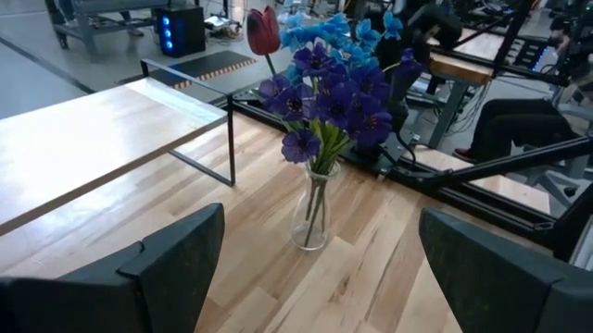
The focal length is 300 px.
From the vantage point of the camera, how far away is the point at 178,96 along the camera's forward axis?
0.49 metres

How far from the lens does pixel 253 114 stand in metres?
0.76

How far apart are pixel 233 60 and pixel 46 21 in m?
2.52

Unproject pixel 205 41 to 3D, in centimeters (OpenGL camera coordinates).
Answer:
(-108.3, 149.0, -346.7)

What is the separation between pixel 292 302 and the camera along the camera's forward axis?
15.34 inches

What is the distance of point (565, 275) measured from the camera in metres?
0.06

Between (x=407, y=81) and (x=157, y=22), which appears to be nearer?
(x=407, y=81)

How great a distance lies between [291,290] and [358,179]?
0.934 feet

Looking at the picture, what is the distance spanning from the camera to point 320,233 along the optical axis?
1.518 ft

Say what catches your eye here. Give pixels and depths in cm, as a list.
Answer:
- vase [313,217]: 44.1 cm
- dark red rosebud [262,30]: 30.9 cm

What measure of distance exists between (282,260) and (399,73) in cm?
31.2

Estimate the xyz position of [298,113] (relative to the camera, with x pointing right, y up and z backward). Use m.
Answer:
(0.000, 0.045, -0.243)

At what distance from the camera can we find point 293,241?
18.45 inches

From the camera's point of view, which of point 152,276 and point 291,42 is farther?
point 291,42

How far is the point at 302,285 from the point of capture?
1.346 ft

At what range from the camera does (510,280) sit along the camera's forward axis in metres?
0.07

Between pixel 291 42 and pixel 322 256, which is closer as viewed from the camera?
pixel 291 42

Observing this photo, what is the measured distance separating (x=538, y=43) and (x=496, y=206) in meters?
1.41
